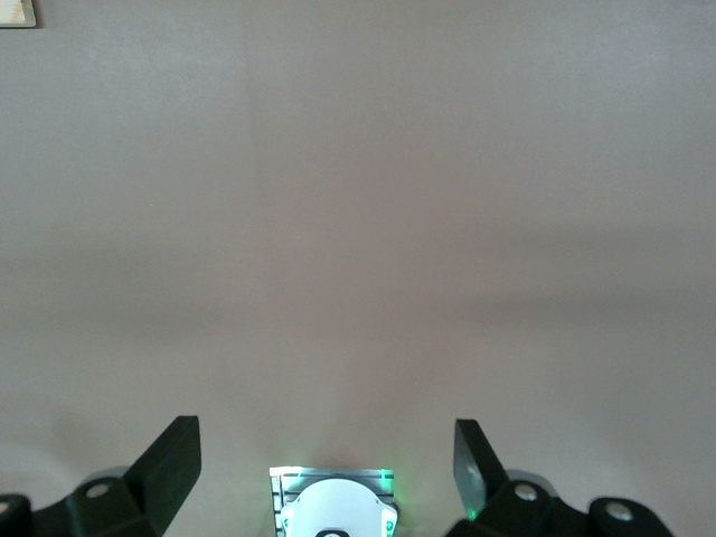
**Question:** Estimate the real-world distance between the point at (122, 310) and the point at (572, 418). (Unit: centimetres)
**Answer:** 67.6cm

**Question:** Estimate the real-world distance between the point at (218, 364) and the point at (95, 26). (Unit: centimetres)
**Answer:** 45.2cm

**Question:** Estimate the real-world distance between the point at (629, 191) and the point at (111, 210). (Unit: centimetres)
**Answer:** 66.2cm

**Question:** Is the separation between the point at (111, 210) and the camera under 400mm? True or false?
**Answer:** false

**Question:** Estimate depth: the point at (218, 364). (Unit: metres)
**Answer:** 0.633m

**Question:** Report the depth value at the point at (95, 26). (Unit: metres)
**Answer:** 0.494m

